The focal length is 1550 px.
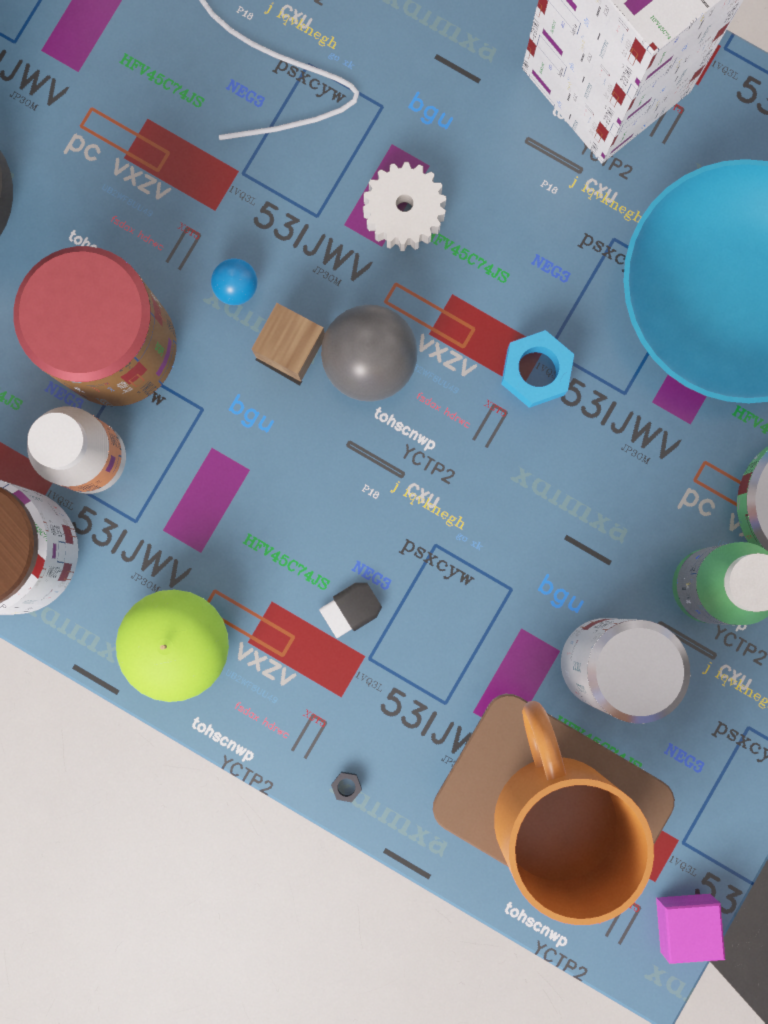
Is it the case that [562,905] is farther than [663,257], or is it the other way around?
[663,257]

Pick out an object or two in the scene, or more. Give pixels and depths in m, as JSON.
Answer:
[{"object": "can", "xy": [94, 326], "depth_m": 0.829}]

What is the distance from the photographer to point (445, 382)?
3.073 ft

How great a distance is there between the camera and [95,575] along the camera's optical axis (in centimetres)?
93.1

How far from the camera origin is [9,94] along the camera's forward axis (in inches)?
37.37

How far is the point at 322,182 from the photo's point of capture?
0.945m

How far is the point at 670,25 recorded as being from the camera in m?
0.757

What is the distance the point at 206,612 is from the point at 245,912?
0.966 metres

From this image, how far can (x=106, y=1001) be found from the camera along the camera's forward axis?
5.766ft

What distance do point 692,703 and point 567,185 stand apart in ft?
1.058

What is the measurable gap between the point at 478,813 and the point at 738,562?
0.648 feet

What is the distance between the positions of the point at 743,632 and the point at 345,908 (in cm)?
95.4

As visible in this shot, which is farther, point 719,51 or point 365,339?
point 719,51

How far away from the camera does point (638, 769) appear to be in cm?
85.1

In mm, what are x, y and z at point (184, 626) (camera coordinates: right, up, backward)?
(-112, -65, -872)

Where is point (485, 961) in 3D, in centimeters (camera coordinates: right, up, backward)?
(11.5, -51.1, -175.8)

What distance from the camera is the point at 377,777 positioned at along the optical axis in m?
0.922

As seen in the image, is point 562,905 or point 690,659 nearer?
point 562,905
